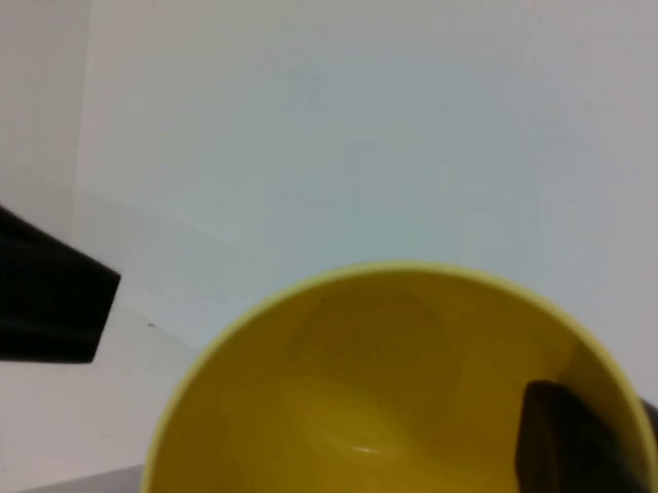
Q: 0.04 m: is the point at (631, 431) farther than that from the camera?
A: Yes
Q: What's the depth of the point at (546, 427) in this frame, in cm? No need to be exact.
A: 10 cm
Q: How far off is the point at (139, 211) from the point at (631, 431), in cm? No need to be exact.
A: 55 cm
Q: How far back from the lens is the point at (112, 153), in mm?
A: 602 mm
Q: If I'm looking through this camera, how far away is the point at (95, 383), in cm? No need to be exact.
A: 60 cm
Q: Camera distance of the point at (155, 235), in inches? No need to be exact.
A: 23 in
